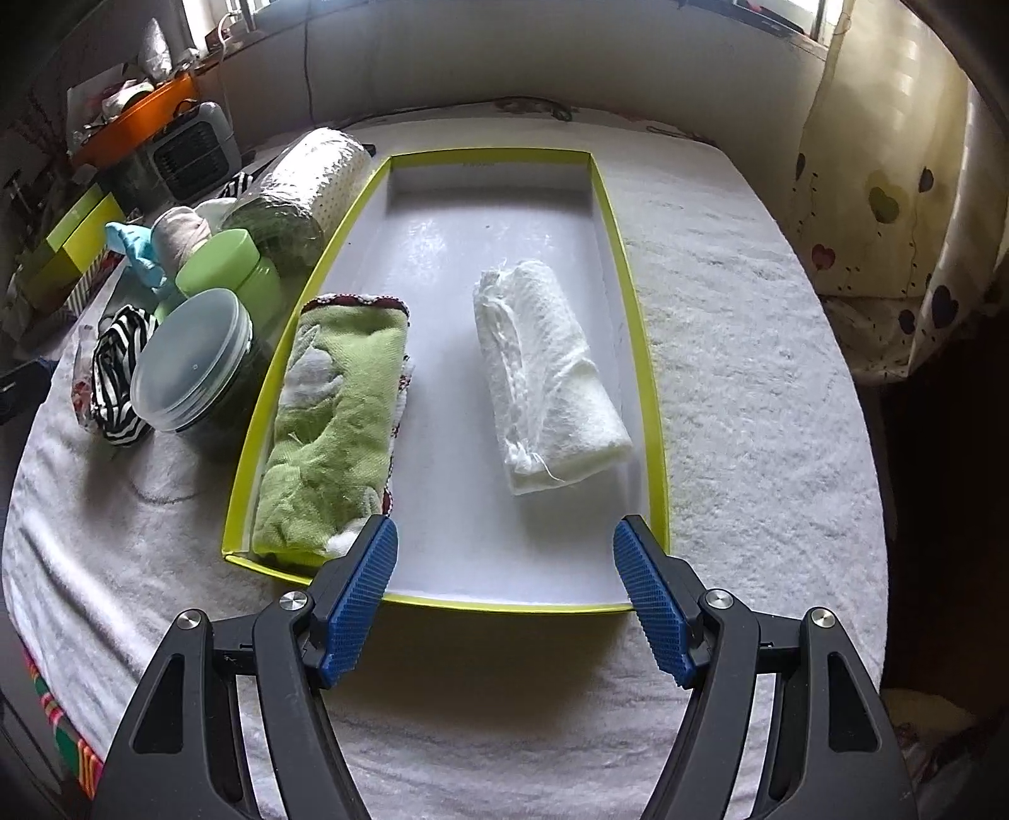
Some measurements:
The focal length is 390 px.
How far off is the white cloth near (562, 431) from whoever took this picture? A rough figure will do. 13 cm
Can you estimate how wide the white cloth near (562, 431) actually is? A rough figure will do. 4 cm
